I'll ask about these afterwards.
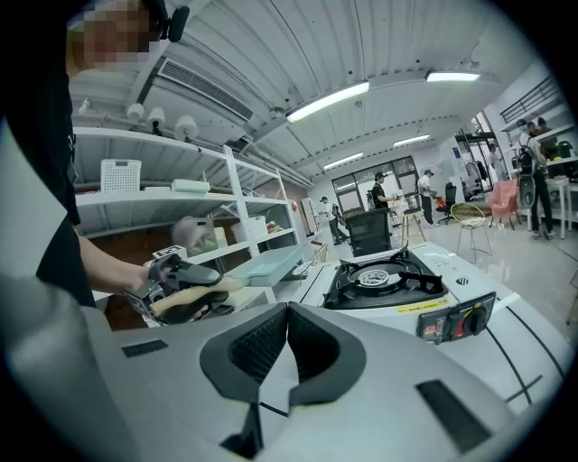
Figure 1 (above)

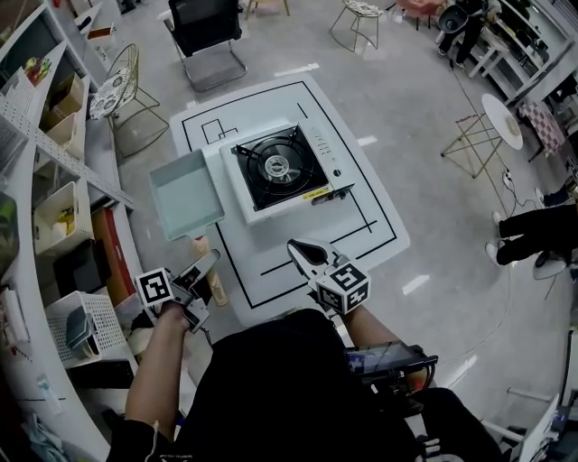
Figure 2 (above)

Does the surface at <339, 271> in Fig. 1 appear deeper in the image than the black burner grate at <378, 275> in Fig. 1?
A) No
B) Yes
B
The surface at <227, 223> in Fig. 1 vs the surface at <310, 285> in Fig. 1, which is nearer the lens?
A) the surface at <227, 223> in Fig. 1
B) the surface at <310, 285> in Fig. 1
B
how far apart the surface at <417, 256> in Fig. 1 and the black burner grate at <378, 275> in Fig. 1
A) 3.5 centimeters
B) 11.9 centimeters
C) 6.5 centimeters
B
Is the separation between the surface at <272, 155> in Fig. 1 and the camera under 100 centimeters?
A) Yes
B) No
B
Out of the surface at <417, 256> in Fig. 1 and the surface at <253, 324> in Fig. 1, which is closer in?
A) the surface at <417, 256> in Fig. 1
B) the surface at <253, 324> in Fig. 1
B
